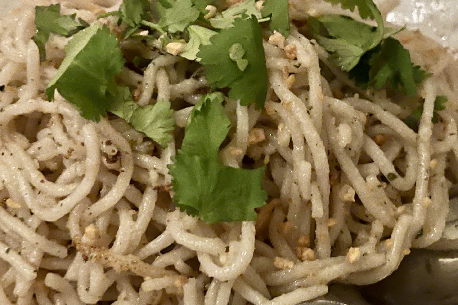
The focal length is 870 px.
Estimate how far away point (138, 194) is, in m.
0.302
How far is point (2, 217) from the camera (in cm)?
30.5
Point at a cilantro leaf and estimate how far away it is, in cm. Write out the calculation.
Pixel: (209, 174)
Opposite edges: (194, 108), (228, 221)
Size in the image = sqrt((228 - 194)**2 + (221 - 108)**2) = 118 px
True size ~ 3.8 cm
Depth = focal length * true size / size in the image = 870 * 3.8 / 118 = 28.0 cm
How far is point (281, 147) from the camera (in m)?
0.297
